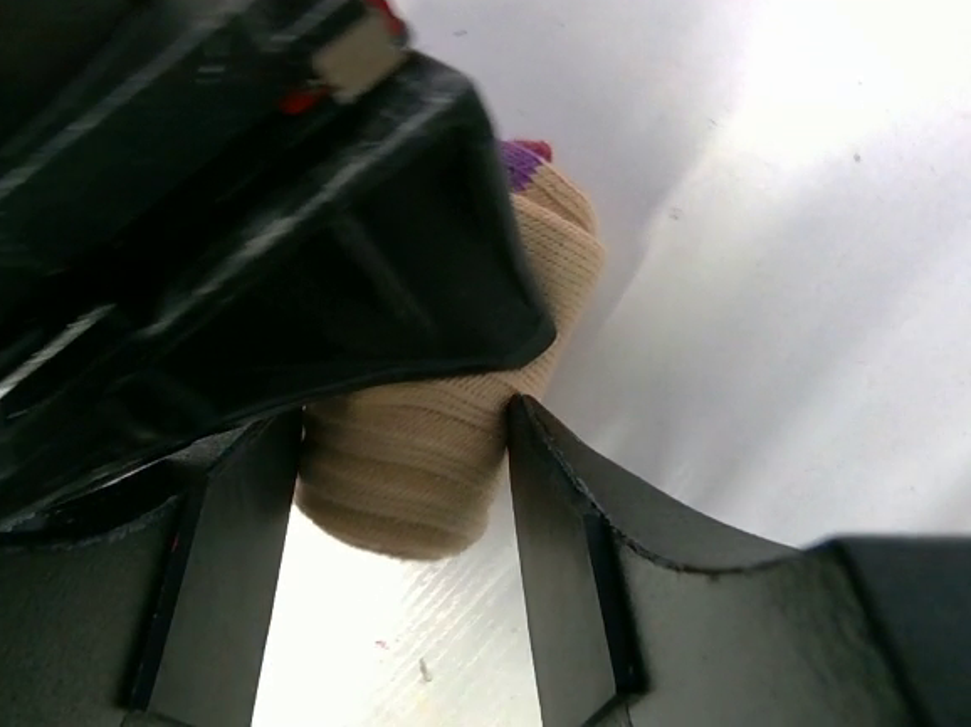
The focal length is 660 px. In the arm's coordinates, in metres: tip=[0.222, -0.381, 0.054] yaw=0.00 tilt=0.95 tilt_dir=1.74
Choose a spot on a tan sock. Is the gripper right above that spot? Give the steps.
Tan sock: at (402, 467)
Going straight down, the gripper lands at: (404, 406)
Gap right in the image ≈ 0.003 m
Gap up in the image ≈ -0.012 m
Image right, in the arm's axes = (cos(yaw), sin(yaw)) = (cos(0.00), sin(0.00)) = (1.000, 0.000)
Image up, in the arm's axes = (-sin(yaw), cos(yaw)) = (0.000, 1.000)
Move = gap right × image right + gap up × image up = 0.003 × (1.000, 0.000) + (-0.012) × (0.000, 1.000) = (0.003, -0.012) m
Goal = tip + move = (0.222, -0.381) + (0.003, -0.012) = (0.225, -0.393) m
Length of the move = √(0.003² + (-0.012)²) = 0.012 m
Lined up (within 0.02 m)? 0.012 < 0.02, so yes
